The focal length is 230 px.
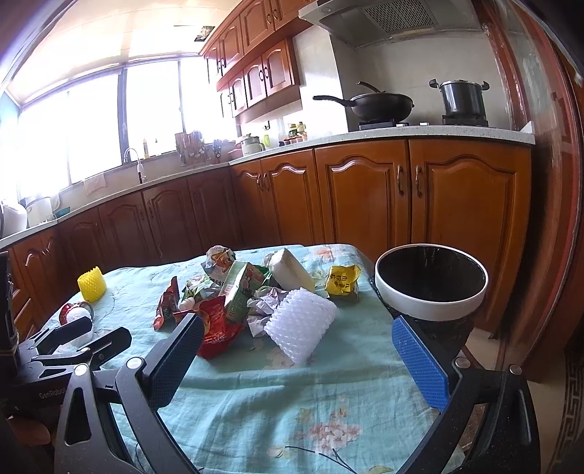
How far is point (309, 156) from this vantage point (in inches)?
36.75

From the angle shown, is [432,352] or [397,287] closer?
[432,352]

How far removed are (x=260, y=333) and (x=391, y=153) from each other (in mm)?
694

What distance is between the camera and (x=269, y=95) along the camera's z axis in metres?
1.282

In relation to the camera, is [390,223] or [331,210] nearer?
[390,223]

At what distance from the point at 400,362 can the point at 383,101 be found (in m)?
0.936

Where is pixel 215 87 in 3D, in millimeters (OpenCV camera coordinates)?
(-778, -1567, 1645)

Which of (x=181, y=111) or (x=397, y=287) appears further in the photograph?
(x=181, y=111)

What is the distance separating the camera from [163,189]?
48.70 inches

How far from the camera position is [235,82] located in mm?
1477

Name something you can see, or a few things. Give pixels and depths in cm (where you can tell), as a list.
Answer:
- white foam net [299,323]
- tabletop [292,401]: 16.8 cm
- white-rimmed trash bin [431,305]: 22.5 cm

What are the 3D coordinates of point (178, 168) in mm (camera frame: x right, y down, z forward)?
(-993, -685, 1618)

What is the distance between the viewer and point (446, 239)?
62.0cm

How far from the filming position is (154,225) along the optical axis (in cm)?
124.9

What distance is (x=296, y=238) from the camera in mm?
1216

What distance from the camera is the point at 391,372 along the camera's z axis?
0.578 ft

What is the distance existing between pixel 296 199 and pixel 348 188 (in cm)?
32.8

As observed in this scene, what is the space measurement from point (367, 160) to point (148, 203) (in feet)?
4.208
